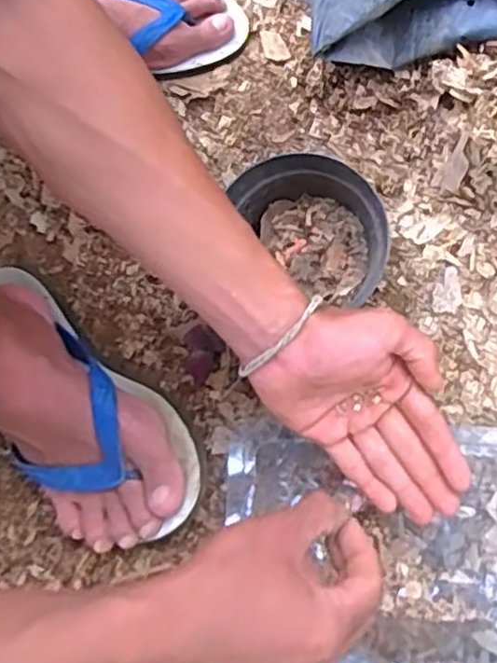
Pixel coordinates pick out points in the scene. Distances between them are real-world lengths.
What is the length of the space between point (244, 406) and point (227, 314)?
0.152 metres

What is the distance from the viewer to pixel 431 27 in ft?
1.619

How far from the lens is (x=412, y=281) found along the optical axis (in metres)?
0.547

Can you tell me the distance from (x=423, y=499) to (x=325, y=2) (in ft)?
1.270

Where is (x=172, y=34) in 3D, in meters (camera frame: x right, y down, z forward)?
(-0.071, -0.274, 0.591)

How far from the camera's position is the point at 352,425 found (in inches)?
18.47

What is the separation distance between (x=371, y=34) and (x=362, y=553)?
0.384m

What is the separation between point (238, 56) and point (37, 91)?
11.77 inches

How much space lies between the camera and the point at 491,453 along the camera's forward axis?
521 millimetres

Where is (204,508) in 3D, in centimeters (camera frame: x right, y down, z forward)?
(-2.5, 11.9, 55.7)

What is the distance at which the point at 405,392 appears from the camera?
1.497ft

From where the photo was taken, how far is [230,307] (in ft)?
1.363

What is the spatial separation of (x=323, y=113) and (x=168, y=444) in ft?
0.958

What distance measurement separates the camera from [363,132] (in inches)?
21.95

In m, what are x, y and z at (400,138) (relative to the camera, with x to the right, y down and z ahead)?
(0.132, -0.167, 0.552)

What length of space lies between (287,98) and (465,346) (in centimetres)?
26.6

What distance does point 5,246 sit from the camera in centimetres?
63.3

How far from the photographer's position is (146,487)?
53.4 centimetres

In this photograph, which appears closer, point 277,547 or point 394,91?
point 277,547
